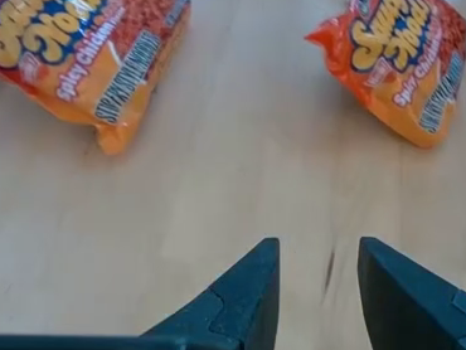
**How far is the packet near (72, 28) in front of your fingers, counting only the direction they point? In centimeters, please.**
Around 17cm.

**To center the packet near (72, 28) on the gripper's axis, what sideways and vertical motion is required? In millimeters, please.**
137mm left, then 59mm up.

